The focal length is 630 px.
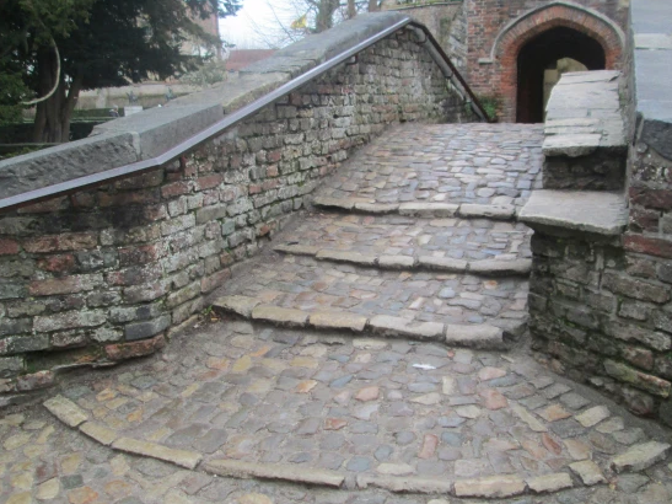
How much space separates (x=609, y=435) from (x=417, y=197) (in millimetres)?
3027

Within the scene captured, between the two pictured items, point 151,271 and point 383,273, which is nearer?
point 151,271

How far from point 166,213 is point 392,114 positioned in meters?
4.42

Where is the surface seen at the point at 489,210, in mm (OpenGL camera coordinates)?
(1248, 334, -5080)

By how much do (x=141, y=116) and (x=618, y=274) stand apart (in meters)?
3.00

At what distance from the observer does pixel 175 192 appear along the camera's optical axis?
397 centimetres

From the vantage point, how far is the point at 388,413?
10.4 feet

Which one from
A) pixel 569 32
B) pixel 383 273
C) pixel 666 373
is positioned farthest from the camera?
pixel 569 32

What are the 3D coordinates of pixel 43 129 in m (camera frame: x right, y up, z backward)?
(-4.93, 2.07, -10.87)

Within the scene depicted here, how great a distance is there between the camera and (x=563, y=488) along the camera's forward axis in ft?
8.73

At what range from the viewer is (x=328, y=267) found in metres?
4.74

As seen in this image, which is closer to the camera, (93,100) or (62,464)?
(62,464)

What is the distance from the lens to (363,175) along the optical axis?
624 centimetres

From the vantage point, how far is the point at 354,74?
6.66 meters

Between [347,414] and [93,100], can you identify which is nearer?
[347,414]

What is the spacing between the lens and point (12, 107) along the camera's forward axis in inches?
328

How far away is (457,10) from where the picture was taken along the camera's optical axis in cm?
1515

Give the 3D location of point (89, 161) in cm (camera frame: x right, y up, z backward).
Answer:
(-134, 49, -348)

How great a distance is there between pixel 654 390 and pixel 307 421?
5.53 ft

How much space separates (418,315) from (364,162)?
292 cm

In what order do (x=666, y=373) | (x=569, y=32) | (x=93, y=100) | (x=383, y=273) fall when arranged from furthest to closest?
(x=93, y=100)
(x=569, y=32)
(x=383, y=273)
(x=666, y=373)

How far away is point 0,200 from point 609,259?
123 inches

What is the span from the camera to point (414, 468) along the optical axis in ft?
9.23
